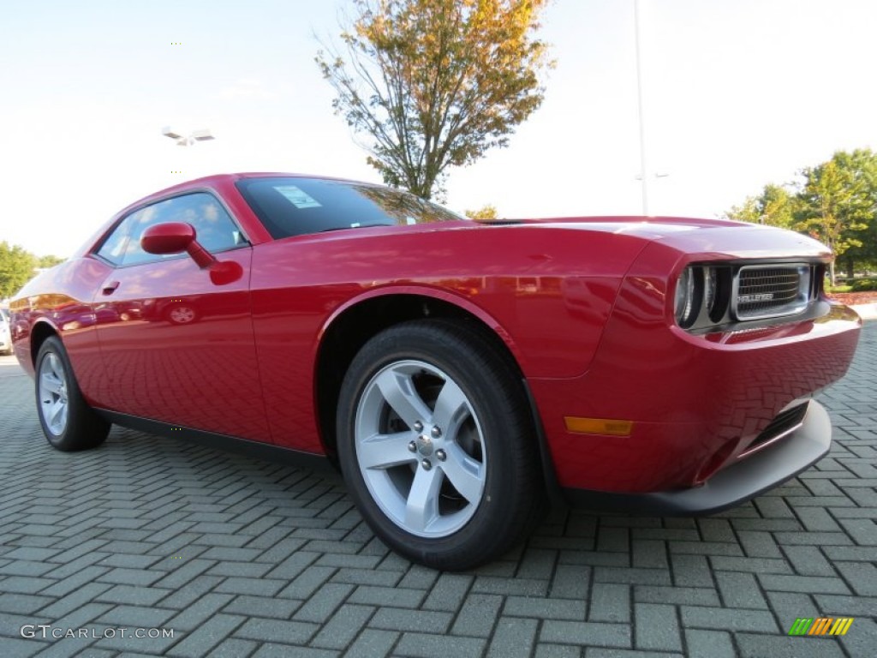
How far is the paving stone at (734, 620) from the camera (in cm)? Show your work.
Opposite edges: (681, 616), (775, 622)
True size ~ 25.2 cm
Apparent size = sqrt((775 - 681)**2 + (622 - 616)**2) = 94 px
Focal length ~ 610 px
Distance from the camera = focal length * true size / apparent size = 610 * 25.2 / 94 = 163.5 cm
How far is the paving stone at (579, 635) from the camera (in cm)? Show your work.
Opposite edges: (540, 631), (631, 636)
True size ~ 24.4 cm
Apparent size = sqrt((631 - 540)**2 + (636 - 631)**2) = 91 px
Distance from the camera = focal length * true size / apparent size = 610 * 24.4 / 91 = 163.6 cm
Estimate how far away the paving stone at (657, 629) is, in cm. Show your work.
Opposite edges: (658, 603), (658, 650)
True size ~ 12.4 cm
Apparent size = 650 - 603 = 47 px
Distance from the camera = focal length * true size / apparent size = 610 * 12.4 / 47 = 160.9 cm
